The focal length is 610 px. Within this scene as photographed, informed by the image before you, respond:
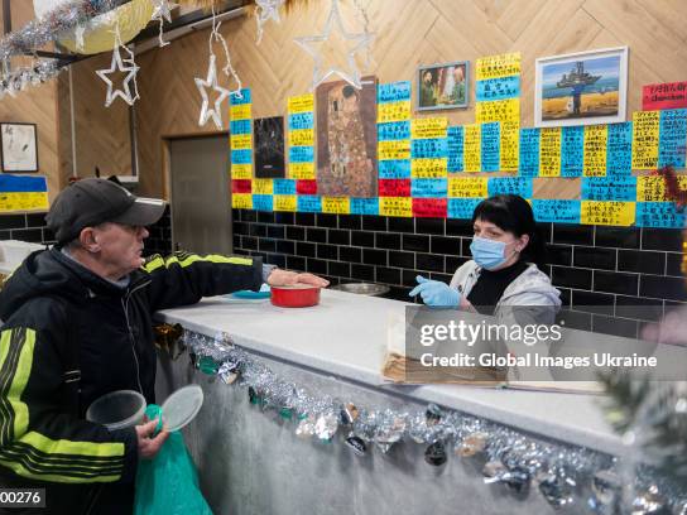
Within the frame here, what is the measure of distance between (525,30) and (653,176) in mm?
1013

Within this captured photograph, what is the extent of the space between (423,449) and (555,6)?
8.48 ft

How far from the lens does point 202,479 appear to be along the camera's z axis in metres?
2.10

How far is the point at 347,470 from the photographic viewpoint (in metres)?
1.56

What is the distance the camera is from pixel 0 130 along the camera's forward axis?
434 centimetres

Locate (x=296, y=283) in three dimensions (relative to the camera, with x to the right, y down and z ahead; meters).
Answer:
(-0.18, 0.10, 2.28)

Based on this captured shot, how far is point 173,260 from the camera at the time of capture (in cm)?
222

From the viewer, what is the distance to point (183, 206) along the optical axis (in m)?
5.74

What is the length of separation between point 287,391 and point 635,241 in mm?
2033

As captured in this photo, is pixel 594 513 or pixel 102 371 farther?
pixel 102 371

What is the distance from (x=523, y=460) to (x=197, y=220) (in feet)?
16.0

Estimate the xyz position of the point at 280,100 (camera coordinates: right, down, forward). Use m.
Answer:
(-0.48, -1.19, 4.60)

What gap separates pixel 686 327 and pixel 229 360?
4.39 feet

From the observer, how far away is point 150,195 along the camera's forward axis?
6.00 meters

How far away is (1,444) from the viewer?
1417 mm

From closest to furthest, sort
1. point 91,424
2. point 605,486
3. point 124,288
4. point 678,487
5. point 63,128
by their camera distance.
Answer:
point 678,487, point 605,486, point 91,424, point 124,288, point 63,128

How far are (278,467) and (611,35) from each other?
2500mm

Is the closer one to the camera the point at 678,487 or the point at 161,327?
the point at 678,487

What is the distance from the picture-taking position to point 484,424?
1.23 meters

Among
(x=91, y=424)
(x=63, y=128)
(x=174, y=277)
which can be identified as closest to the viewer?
(x=91, y=424)

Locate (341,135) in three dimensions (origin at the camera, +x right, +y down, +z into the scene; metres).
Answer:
(-0.01, -0.84, 4.20)

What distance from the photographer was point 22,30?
10.2 ft
